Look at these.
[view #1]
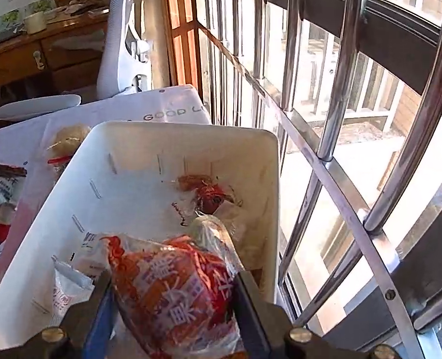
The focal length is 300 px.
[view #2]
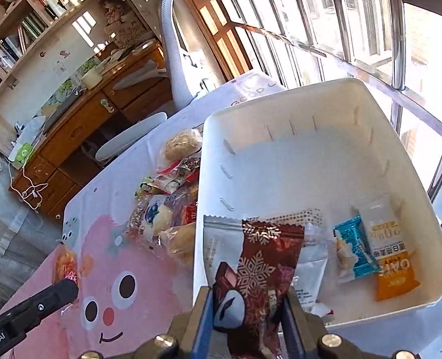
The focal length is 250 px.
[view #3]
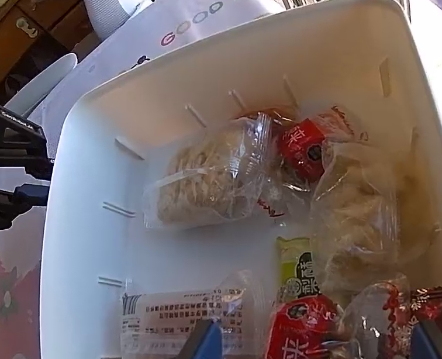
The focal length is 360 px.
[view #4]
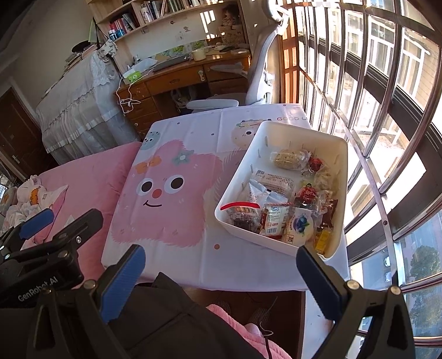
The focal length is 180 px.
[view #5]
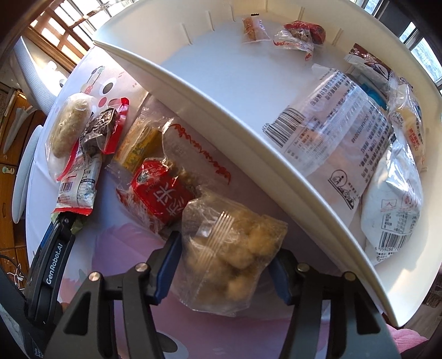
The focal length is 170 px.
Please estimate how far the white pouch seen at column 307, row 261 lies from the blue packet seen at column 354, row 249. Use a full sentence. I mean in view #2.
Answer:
In the real scene, the white pouch seen at column 307, row 261 and the blue packet seen at column 354, row 249 are separated by 7.6 centimetres, point to point.
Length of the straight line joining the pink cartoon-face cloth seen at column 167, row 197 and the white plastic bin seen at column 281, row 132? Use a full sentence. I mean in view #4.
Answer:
In the real scene, the pink cartoon-face cloth seen at column 167, row 197 and the white plastic bin seen at column 281, row 132 are separated by 37.7 centimetres, point to point.
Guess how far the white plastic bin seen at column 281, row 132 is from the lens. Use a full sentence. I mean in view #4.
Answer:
The z-distance from the camera to the white plastic bin seen at column 281, row 132 is 47.8 centimetres.
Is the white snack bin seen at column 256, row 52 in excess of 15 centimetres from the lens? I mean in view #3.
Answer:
Yes
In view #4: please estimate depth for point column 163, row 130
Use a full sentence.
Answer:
The z-distance from the camera to point column 163, row 130 is 72.6 centimetres.
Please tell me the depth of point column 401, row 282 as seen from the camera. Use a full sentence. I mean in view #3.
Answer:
The depth of point column 401, row 282 is 14.3 centimetres.
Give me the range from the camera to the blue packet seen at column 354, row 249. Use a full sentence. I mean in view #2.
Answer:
From where the picture was taken, the blue packet seen at column 354, row 249 is about 23.5 centimetres away.
